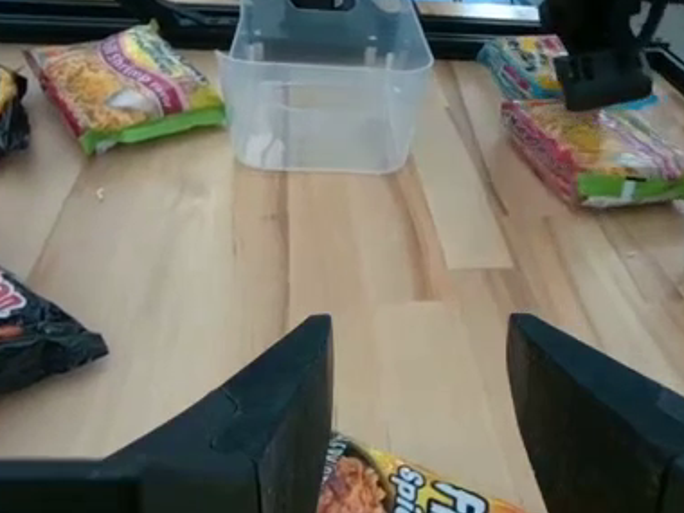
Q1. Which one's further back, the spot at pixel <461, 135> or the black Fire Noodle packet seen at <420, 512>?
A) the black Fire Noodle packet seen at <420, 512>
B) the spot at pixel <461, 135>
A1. B) the spot at pixel <461, 135>

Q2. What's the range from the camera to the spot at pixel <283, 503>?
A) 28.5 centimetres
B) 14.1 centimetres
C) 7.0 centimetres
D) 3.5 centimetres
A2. C) 7.0 centimetres

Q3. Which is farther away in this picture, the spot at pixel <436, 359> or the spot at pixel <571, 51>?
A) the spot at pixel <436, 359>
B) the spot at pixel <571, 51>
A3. B) the spot at pixel <571, 51>

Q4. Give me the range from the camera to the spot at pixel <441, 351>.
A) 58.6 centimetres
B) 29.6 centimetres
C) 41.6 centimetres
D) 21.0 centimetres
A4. B) 29.6 centimetres

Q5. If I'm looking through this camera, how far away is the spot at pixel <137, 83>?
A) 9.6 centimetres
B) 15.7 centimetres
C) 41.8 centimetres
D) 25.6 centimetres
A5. C) 41.8 centimetres

